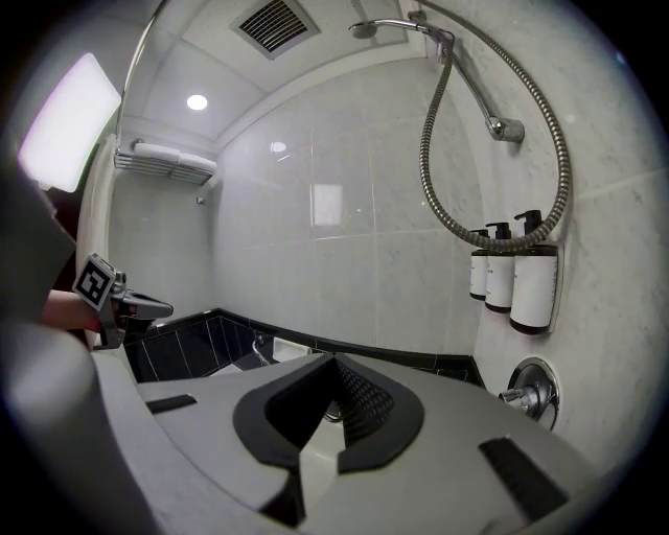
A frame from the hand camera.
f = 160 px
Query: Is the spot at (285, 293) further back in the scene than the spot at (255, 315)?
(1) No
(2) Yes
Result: 1
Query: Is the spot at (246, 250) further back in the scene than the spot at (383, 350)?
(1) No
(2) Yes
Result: 2
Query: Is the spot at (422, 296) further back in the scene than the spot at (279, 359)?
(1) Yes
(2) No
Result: 2
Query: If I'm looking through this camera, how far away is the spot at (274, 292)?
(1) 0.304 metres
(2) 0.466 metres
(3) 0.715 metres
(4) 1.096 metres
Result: 3
